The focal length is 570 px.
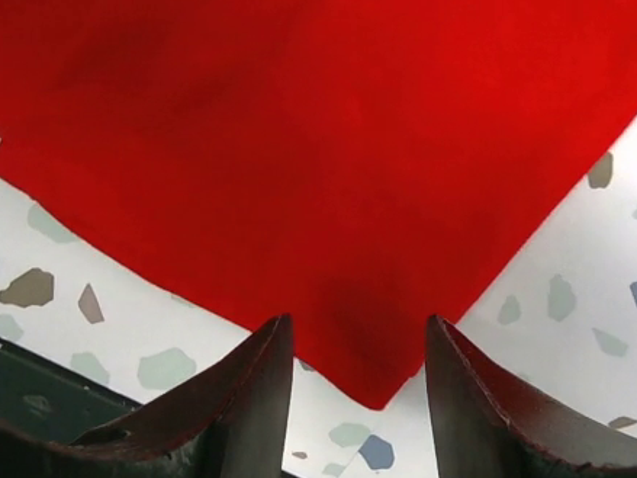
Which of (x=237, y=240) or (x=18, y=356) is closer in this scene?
(x=237, y=240)

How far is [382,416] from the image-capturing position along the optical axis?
193 mm

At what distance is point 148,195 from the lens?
17.0 cm

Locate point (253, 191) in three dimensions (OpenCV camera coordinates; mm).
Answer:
(-18, -14, 167)

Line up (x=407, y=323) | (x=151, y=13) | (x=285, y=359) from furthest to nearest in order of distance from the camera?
1. (x=407, y=323)
2. (x=151, y=13)
3. (x=285, y=359)

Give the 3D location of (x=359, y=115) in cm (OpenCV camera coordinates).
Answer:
(1.1, -3.3, 15.7)

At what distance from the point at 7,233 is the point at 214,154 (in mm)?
71

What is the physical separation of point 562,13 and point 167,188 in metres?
0.12

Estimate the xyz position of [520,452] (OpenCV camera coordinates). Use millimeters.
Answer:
(23, 24, 62)

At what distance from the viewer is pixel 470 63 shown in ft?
0.49

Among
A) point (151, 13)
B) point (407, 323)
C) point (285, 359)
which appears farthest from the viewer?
point (407, 323)

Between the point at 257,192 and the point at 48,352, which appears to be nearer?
the point at 257,192

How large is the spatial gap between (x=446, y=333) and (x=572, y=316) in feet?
0.23

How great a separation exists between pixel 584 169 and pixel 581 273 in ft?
0.11

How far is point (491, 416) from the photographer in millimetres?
81

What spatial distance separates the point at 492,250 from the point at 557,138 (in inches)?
1.44

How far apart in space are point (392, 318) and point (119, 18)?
4.46 inches

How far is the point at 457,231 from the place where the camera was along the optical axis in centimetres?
16.5

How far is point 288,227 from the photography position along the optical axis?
0.556 ft

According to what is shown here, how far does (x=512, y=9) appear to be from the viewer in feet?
0.47

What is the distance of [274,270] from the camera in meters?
0.17

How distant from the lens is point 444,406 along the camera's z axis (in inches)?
4.45
